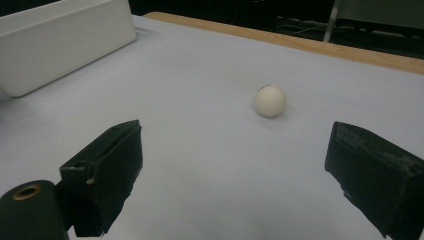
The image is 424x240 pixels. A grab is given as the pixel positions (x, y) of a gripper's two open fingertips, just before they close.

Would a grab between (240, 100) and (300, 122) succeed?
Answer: Yes

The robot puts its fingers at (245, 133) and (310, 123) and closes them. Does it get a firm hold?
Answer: No

